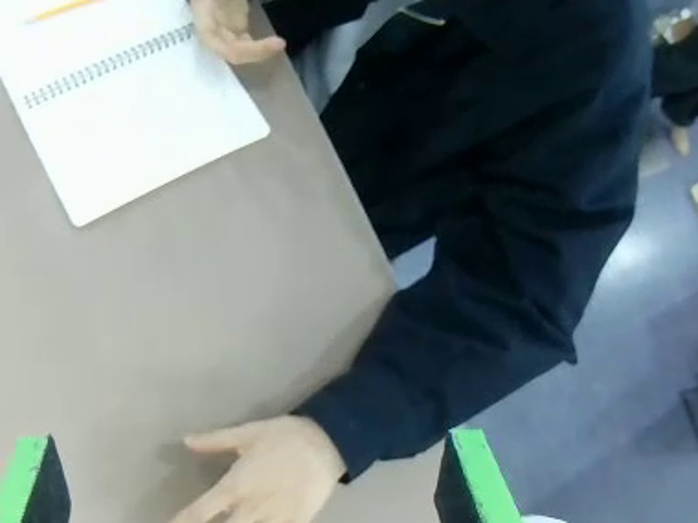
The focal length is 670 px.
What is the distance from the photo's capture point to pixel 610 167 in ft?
1.778

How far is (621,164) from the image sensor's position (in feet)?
1.798

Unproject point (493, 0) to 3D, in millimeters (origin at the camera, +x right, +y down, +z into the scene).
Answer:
(128, -228, 549)

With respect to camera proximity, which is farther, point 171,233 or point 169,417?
point 171,233

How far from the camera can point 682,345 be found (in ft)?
6.140

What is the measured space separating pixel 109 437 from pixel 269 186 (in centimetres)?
27.5

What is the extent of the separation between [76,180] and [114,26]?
175 millimetres

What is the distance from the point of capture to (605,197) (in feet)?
1.830

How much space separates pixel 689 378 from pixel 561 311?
1.571 meters

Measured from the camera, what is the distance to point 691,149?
2.112 meters

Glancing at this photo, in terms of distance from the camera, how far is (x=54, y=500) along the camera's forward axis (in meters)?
0.118

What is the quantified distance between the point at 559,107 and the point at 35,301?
483mm

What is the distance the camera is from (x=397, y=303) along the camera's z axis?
0.589 metres

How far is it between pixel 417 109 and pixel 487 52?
103 mm

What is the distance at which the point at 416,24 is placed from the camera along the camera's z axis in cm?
62.3

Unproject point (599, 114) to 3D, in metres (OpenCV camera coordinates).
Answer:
(0.212, -0.125, 0.532)

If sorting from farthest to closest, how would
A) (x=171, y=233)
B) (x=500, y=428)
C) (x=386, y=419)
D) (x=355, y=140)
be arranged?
(x=500, y=428), (x=355, y=140), (x=171, y=233), (x=386, y=419)

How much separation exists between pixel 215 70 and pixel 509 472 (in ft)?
4.278

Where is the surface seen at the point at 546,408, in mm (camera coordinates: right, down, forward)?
(520, 379, 1675)

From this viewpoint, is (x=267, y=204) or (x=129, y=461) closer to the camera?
(x=129, y=461)

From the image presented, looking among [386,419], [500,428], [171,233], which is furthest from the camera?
[500,428]

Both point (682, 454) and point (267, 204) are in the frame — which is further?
point (682, 454)

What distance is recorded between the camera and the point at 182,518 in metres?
0.464
